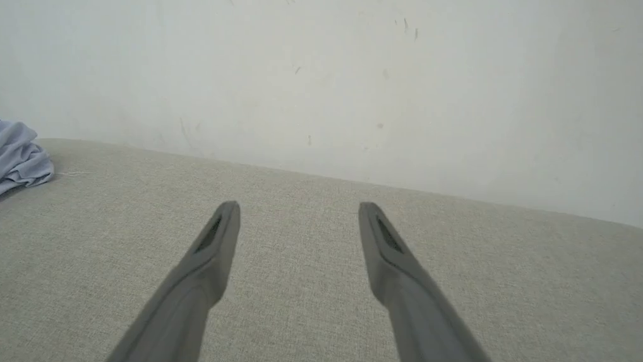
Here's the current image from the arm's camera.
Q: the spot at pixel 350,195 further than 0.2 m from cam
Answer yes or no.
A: Yes.
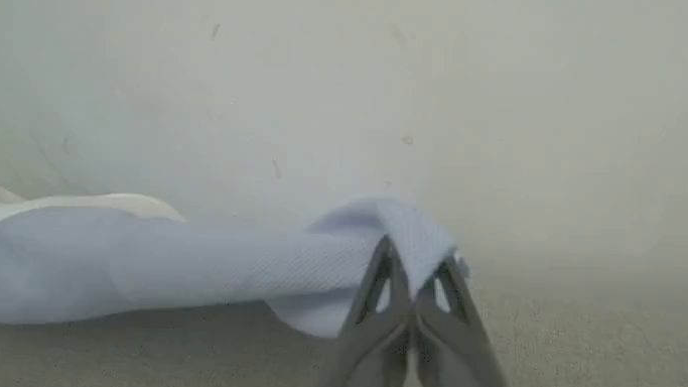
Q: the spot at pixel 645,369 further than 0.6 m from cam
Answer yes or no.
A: No.
